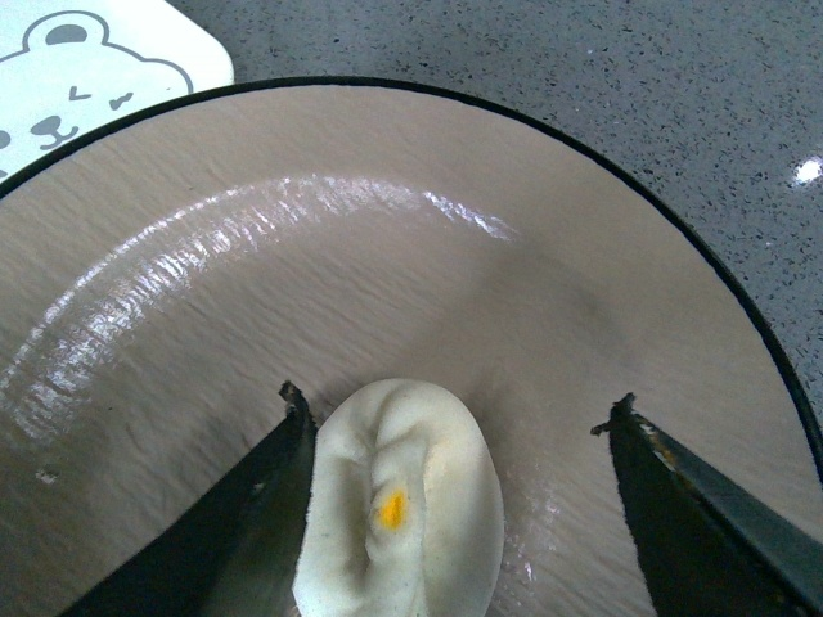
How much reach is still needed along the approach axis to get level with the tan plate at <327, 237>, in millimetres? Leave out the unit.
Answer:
66
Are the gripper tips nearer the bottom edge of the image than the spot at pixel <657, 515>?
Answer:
no
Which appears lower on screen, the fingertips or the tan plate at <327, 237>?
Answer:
the fingertips
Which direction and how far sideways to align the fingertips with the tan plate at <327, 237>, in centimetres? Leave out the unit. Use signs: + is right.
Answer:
-3.4
